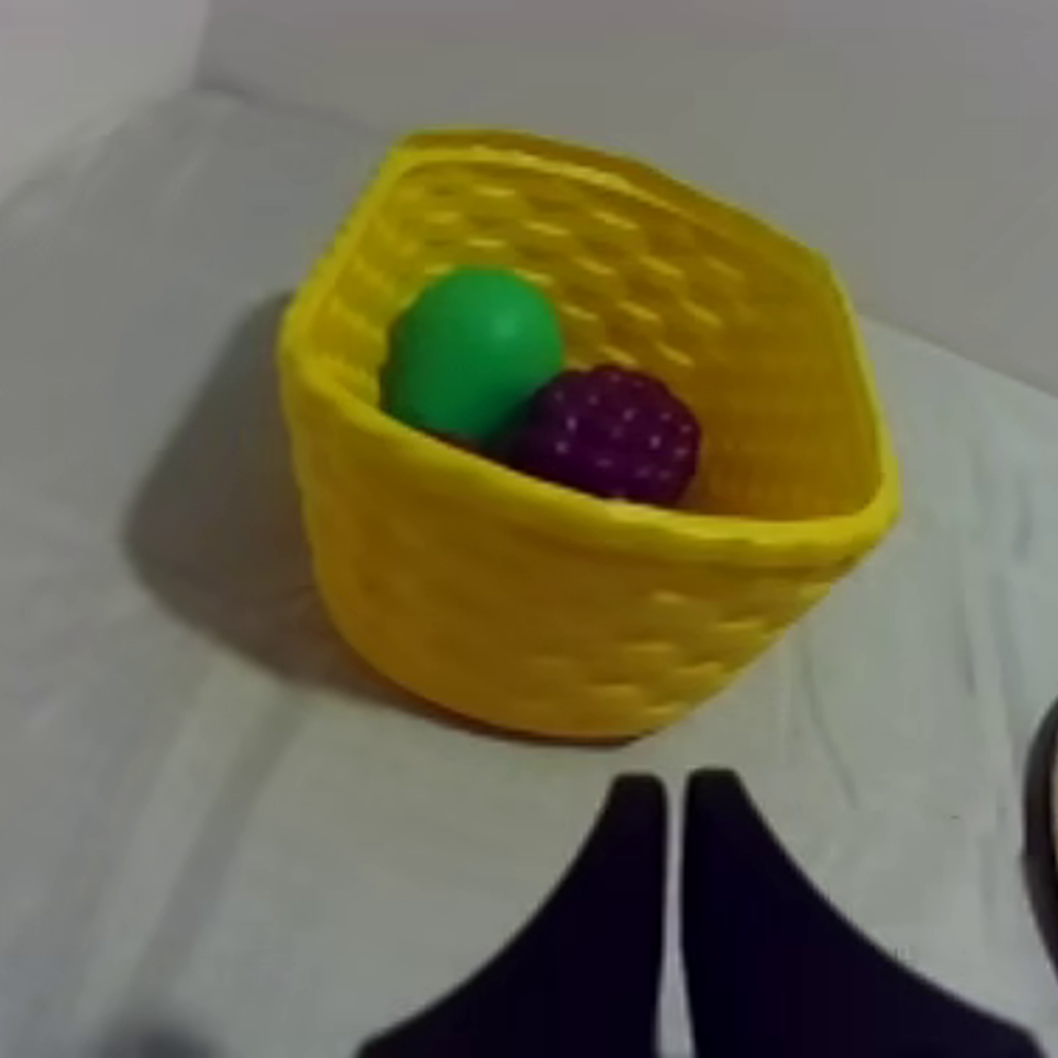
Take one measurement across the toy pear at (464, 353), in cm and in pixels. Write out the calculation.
True span ≈ 5.8 cm
Edge pixels: (409, 305), (524, 405)
Span in pixels = √((524 - 409)² + (405 - 305)²) = 152 px
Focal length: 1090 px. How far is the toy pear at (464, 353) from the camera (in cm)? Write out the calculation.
Distance from the camera = focal length × true span / span in pixels = 1090 × 5.8 / 152 = 41.6 cm
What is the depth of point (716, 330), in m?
0.442
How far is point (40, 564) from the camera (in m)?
0.329
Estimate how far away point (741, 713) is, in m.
0.382
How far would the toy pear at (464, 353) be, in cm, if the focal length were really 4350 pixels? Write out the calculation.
Distance from the camera = focal length × true span / span in pixels = 4350 × 5.8 / 152 = 166.0 cm
